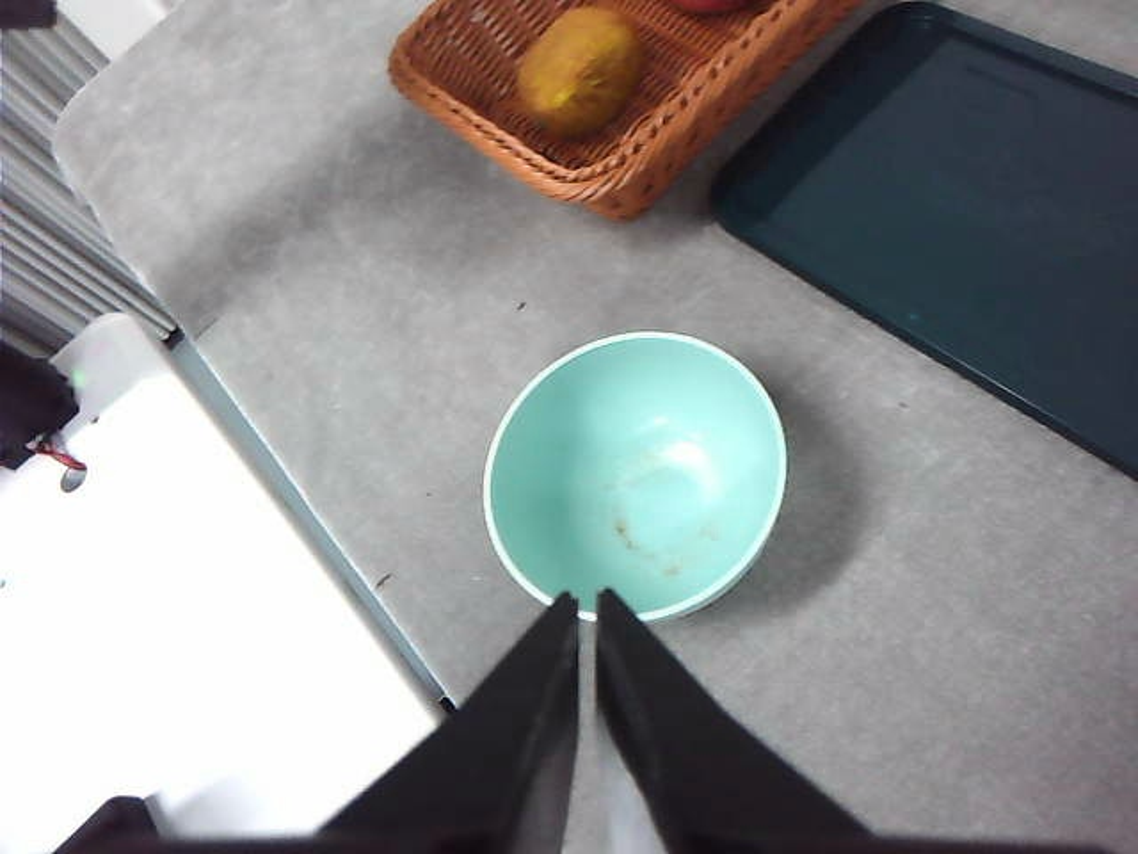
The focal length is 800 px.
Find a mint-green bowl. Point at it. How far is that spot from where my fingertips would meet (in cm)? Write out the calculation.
Where the fingertips would meet: at (589, 617), depth ≈ 12.3 cm
Mint-green bowl: at (633, 481), depth ≈ 36.2 cm
Ahead = object depth - fingertip depth = 36.2 - 12.3 = 23.9 cm
Right of the fingertips ≈ 2.2 cm
Down from the fingertips ≈ -0.4 cm
Total distance = √(ahead² + right² + down²) = √(23.9² + 2.2² + (-0.4)²) = 24.0 cm
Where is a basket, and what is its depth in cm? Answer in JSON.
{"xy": [456, 57], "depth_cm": 46.8}
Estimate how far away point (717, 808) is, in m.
0.069
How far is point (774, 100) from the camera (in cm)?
43.0
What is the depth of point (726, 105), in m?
0.407
